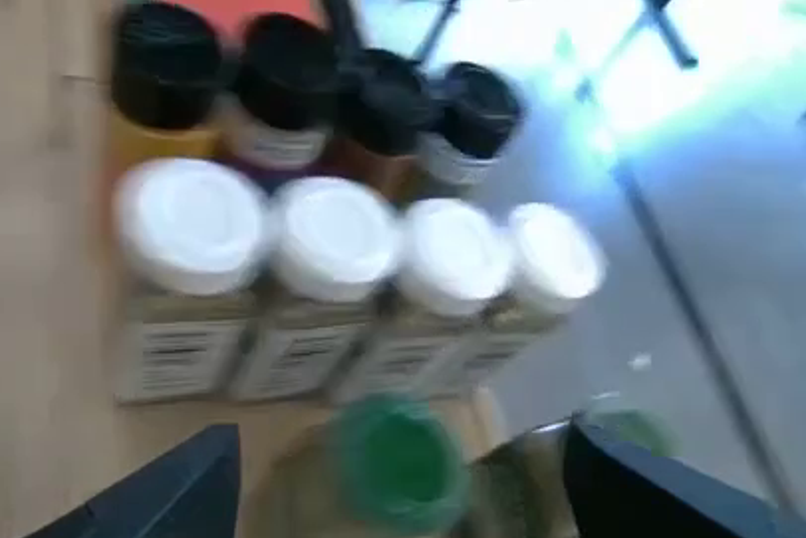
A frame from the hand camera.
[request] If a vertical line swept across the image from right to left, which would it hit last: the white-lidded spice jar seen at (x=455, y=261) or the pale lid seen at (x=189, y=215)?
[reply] The pale lid
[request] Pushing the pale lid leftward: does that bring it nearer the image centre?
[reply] No
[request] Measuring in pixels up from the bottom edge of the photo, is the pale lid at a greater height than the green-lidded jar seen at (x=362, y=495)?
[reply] Yes
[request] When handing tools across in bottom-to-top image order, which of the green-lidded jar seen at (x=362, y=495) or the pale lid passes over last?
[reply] The pale lid
